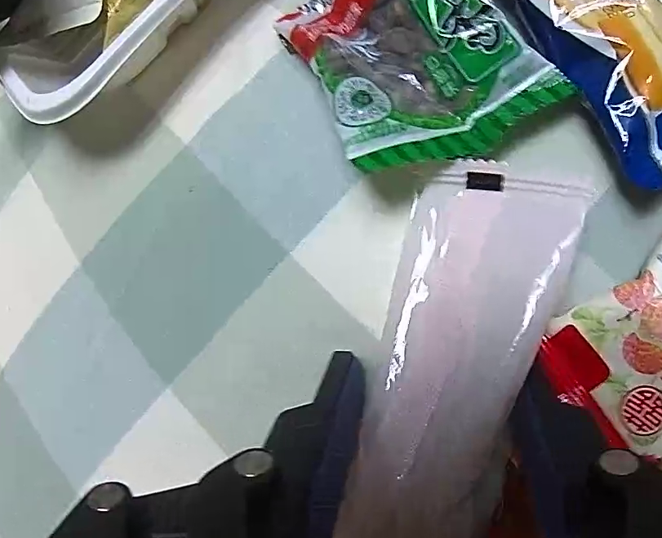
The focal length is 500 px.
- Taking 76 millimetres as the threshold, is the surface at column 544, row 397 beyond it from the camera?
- Yes.
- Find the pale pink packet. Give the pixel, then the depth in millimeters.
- column 475, row 338, 113 millimetres
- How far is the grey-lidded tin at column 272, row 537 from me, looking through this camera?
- No grey-lidded tin in view.
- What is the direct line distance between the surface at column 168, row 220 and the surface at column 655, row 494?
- ~140 millimetres.
